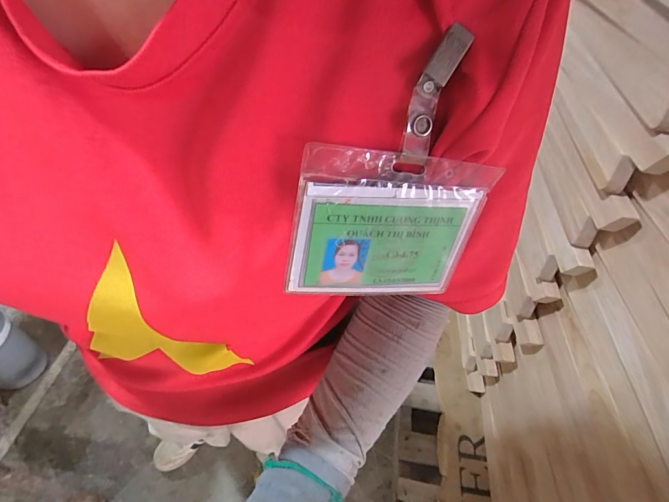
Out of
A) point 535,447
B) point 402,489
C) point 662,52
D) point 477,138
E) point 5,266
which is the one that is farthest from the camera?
point 402,489

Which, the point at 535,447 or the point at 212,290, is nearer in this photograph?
the point at 212,290

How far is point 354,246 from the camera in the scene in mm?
186

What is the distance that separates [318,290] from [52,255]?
0.133 meters

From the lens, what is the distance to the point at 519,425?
2.851 ft

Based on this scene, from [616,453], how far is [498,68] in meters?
0.708

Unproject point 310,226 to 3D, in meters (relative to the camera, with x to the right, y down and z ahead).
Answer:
(-0.012, -0.012, 0.175)

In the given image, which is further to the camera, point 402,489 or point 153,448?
point 153,448

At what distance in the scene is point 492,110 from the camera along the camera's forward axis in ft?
0.481

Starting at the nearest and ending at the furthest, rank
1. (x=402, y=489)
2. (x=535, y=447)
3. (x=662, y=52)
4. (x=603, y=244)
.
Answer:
1. (x=662, y=52)
2. (x=603, y=244)
3. (x=535, y=447)
4. (x=402, y=489)

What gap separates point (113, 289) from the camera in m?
0.183

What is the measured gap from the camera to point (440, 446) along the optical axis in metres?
1.015

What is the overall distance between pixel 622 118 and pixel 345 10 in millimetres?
637

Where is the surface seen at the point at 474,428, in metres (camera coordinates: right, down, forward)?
(0.402, 0.510, 1.036)

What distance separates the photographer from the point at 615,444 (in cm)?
58.3

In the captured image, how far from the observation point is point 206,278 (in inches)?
7.09

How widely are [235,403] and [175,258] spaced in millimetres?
195

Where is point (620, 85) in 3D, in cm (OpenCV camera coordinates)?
(47.3, -27.4, 59.6)

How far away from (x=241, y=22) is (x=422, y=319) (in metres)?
0.243

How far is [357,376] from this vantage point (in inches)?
11.32

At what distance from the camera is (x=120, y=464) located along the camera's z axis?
1.049 meters

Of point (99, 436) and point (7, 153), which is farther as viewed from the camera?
point (99, 436)

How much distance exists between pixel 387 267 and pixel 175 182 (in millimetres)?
117
